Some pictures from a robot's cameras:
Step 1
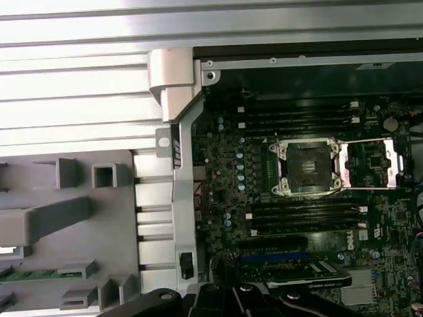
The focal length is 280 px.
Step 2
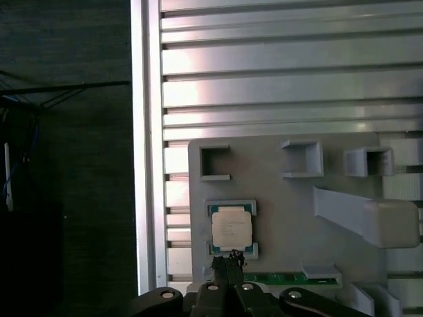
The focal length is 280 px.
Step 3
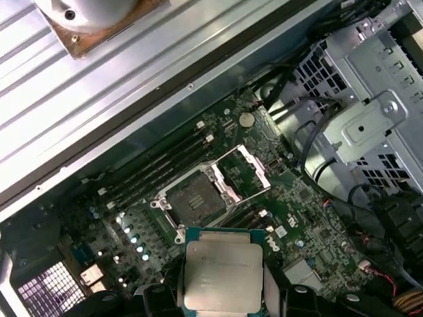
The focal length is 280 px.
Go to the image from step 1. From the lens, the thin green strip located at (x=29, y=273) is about 345 mm away.
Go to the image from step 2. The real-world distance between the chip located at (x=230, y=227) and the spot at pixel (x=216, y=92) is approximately 157 mm.
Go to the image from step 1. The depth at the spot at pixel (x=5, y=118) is 374 mm.
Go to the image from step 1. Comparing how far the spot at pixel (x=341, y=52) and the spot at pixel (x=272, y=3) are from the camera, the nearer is the spot at pixel (x=341, y=52).
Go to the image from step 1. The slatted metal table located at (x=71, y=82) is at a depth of 378 mm.
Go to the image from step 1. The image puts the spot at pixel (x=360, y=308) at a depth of 358 mm.
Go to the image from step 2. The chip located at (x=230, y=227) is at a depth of 298 mm.
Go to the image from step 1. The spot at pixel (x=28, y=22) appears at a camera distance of 379 mm.
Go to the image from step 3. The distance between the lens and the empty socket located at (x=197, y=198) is 353 mm.
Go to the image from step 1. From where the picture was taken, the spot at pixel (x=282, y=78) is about 265 mm away.
